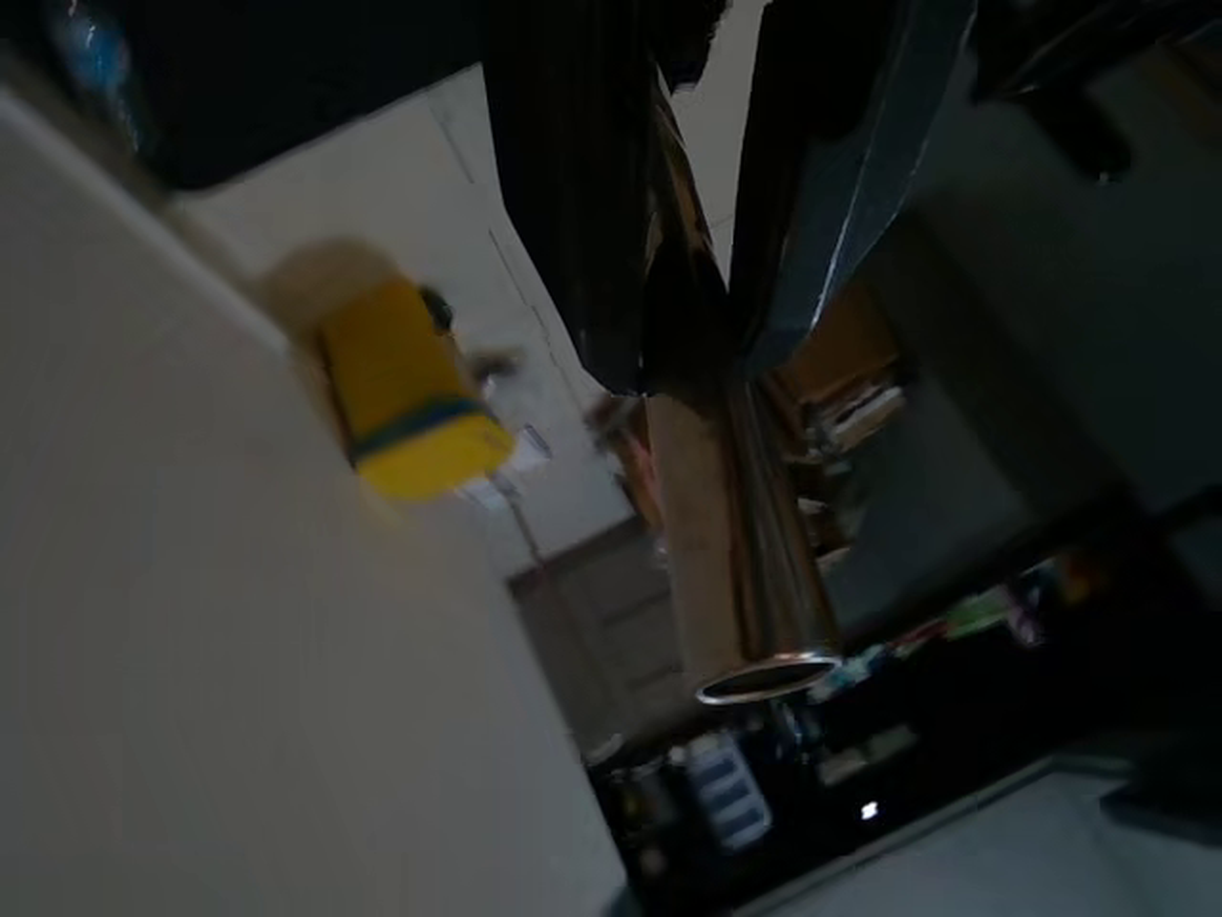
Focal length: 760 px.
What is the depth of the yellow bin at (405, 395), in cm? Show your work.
Physical span ≈ 17.5 cm
Endpoints: (347, 433), (455, 364)
Span in the image = √((455 - 347)² + (433 - 364)²) = 128 px
Distance = focal length × physical span / span in the image = 760 × 17.5 / 128 = 103.9 cm
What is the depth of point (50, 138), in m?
0.655
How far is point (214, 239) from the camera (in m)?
0.886
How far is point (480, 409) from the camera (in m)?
1.020
